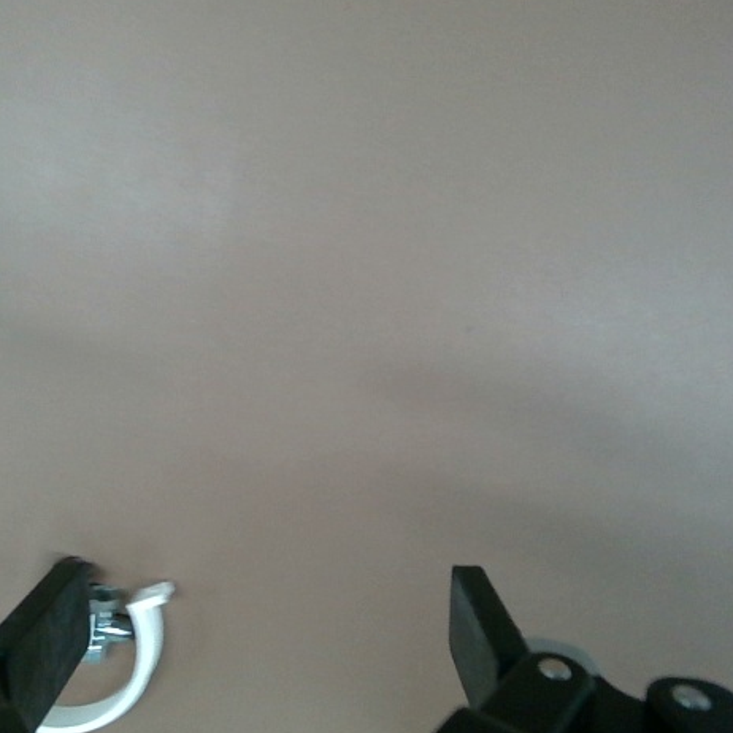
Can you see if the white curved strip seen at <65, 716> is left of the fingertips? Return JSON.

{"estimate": true}

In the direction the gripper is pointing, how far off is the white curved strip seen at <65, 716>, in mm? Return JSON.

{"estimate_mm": 311}

